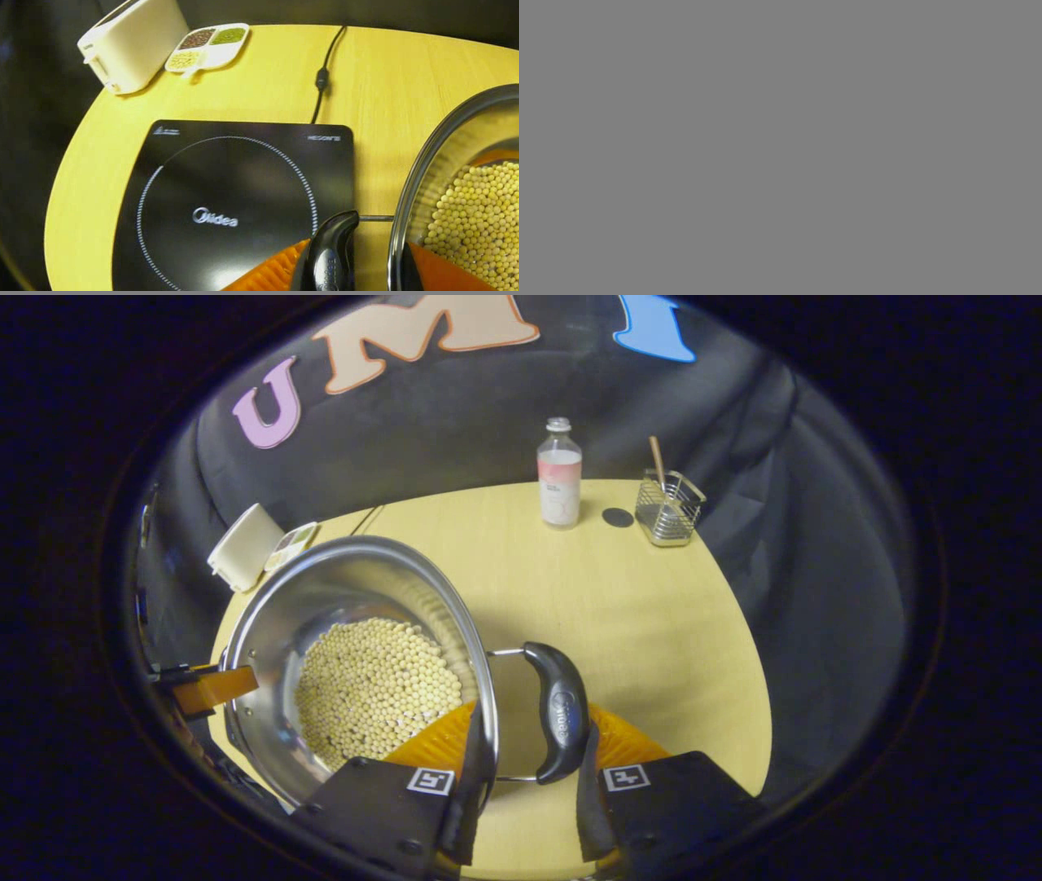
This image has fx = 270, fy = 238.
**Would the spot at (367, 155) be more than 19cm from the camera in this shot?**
yes

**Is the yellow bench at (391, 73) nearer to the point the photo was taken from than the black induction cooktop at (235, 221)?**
no

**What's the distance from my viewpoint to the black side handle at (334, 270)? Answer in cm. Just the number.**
10.6

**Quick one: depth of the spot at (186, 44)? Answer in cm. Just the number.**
51.7

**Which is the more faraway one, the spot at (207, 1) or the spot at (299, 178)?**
spot at (207, 1)

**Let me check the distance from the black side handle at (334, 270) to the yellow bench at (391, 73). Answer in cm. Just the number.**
36.5

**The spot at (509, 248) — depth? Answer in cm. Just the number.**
11.1

